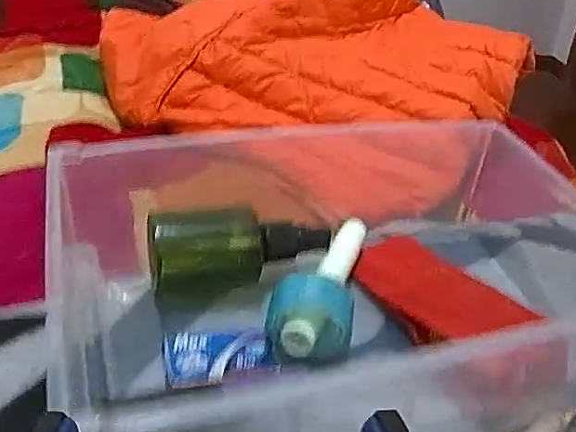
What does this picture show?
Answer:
A clear plastic bin holds several items, with bright, colorful bedding behind it.
How far is the green bottle at pixel <214, 255> from me, looking through this camera?
Answer:
roughly 27.4 centimeters
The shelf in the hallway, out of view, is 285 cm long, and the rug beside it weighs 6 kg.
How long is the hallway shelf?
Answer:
285 cm
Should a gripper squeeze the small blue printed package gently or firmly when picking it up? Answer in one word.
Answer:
Gently
Where along the depth axis is the object at pixel <308, 318>, counting from the camera?
Answer:
roughly 23.8 centimeters
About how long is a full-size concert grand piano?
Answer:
A full-size concert grand piano is about 2.7 metres long.
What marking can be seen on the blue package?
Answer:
It has white lettering printed on it.
